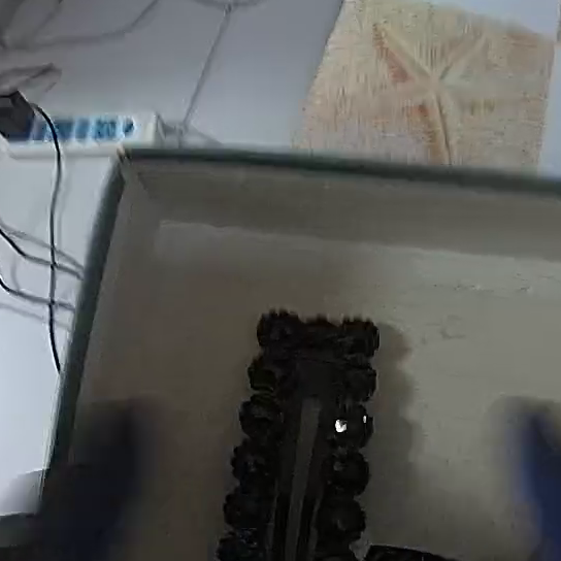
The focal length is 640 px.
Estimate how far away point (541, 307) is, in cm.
14.8
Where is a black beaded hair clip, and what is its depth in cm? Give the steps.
Position in the image: (297, 466)
Edges: (235, 482), (356, 499)
Size in pixels = sqrt((356 - 235)^2 + (499 - 482)^2) = 122 px
Real size: about 2.6 cm
Distance = focal length * real size / size in pixels = 640 * 2.6 / 122 = 13.6 cm
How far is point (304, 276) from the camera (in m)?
0.15
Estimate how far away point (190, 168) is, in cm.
12.6
